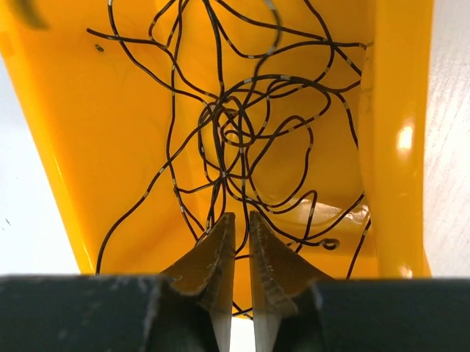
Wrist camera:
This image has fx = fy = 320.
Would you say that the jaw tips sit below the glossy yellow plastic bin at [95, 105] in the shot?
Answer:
Yes
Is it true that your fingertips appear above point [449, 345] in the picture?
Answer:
Yes
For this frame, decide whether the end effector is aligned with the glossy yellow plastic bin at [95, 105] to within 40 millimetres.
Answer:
No
